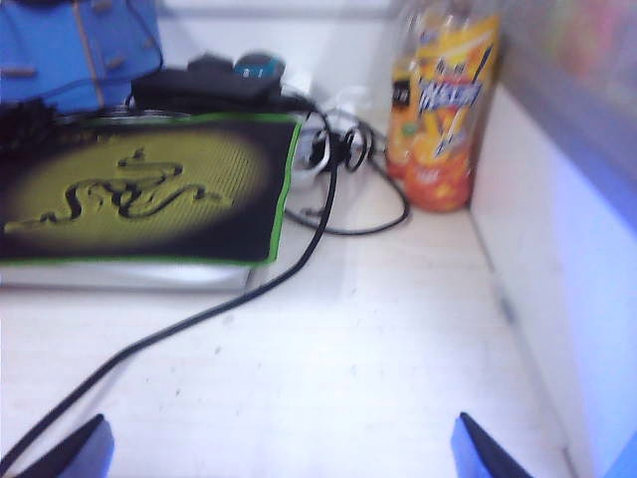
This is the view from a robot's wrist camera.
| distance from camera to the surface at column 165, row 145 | 17.3 in |
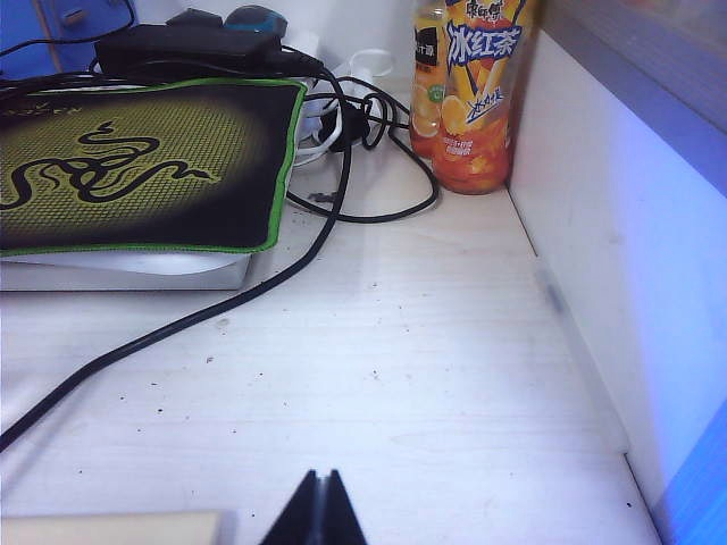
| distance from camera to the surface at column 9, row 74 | 18.4 in |
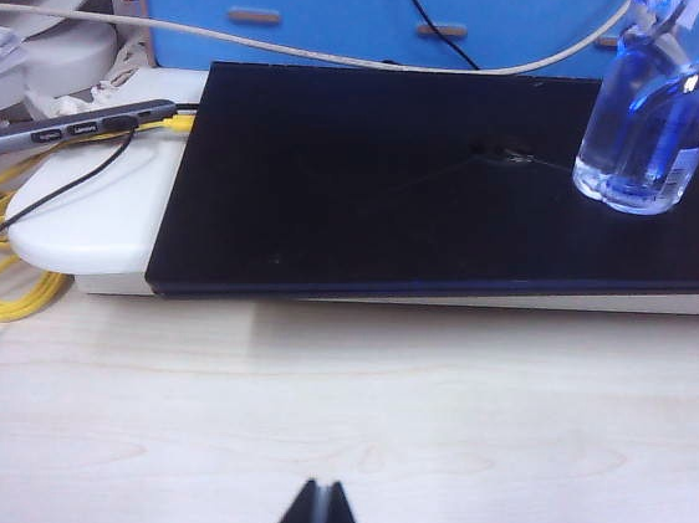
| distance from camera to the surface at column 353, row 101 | 15.1 in |
